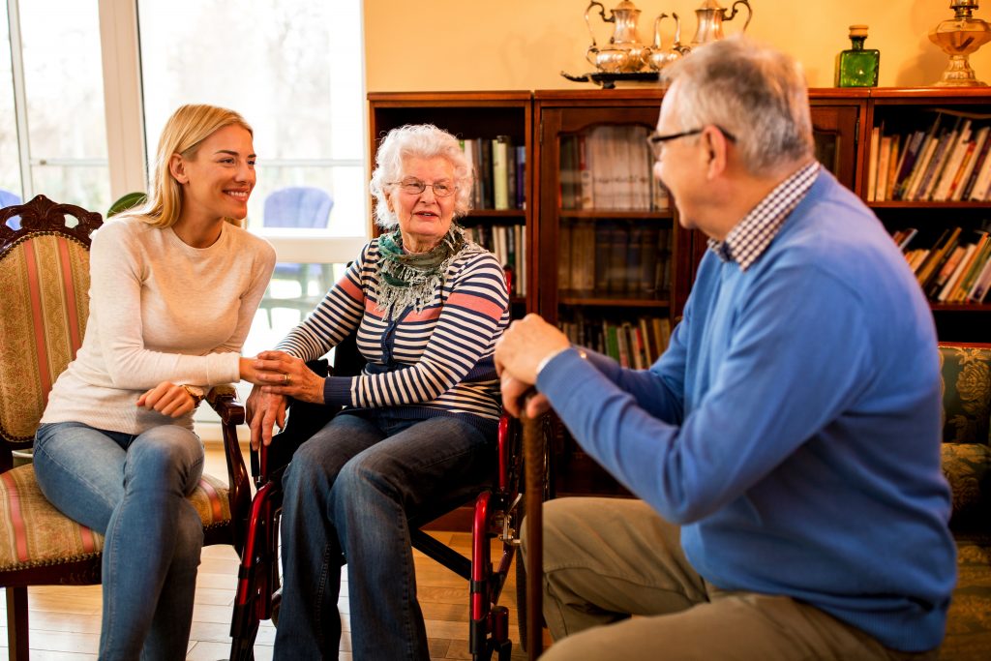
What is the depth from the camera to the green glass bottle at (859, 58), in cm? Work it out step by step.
Edge pixels: (857, 25), (857, 87)
Physical size parallel to the image plane: about 20.0 cm
Size in pixels = 87 - 25 = 62 px
Focal length: about 920 px
Depth = focal length * physical size / size in pixels = 920 * 20.0 / 62 = 296.8 cm
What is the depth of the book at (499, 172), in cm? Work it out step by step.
Edge pixels: (499, 136), (501, 210)
Physical size parallel to the image plane: about 24.6 cm
Size in pixels = sqrt((501 - 499)^2 + (210 - 136)^2) = 74 px
Depth = focal length * physical size / size in pixels = 920 * 24.6 / 74 = 305.8 cm
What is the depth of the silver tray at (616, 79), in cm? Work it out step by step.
Edge pixels: (561, 76), (660, 76)
Physical size parallel to the image plane: about 32.1 cm
Size in pixels = 660 - 561 = 99 px
Depth = focal length * physical size / size in pixels = 920 * 32.1 / 99 = 298.3 cm
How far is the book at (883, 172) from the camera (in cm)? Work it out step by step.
Edge pixels: (886, 136), (880, 201)
Physical size parallel to the image plane: about 20.9 cm
Size in pixels = sqrt((886 - 880)^2 + (201 - 136)^2) = 65 px
Depth = focal length * physical size / size in pixels = 920 * 20.9 / 65 = 295.8 cm
